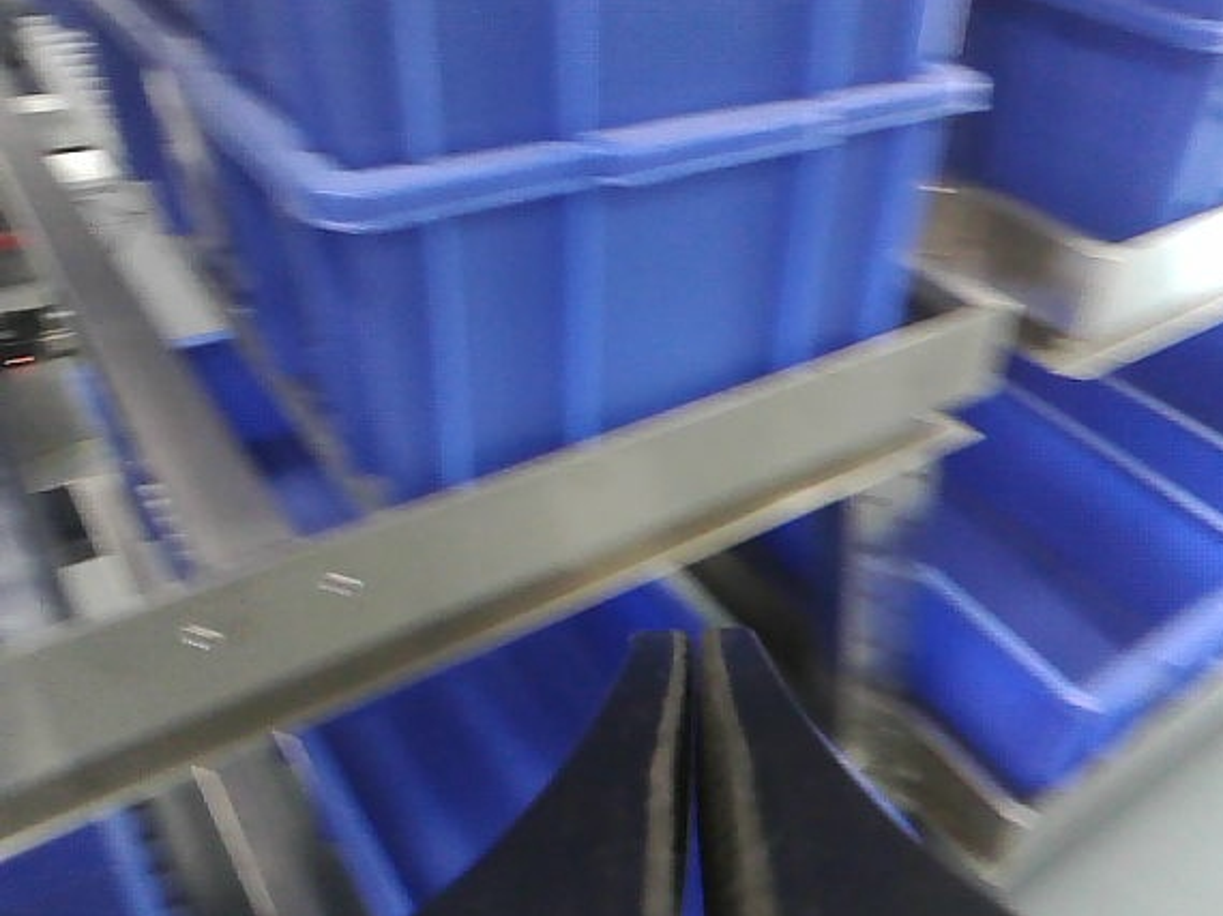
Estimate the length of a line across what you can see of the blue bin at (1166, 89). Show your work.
Physical size ~ 14.9 cm
Endpoints: (1153, 228), (1174, 13)
Size in pixels = sqrt((1174 - 1153)**2 + (228 - 13)**2) = 216 px
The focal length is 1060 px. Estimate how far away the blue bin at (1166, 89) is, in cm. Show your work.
Distance from the camera = focal length * physical size / size in pixels = 1060 * 14.9 / 216 = 73.1 cm
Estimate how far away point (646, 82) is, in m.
0.46
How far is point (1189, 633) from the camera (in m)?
1.05
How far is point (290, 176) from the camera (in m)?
0.41
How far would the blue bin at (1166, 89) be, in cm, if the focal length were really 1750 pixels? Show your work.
Distance from the camera = focal length * physical size / size in pixels = 1750 * 14.9 / 216 = 120.7 cm
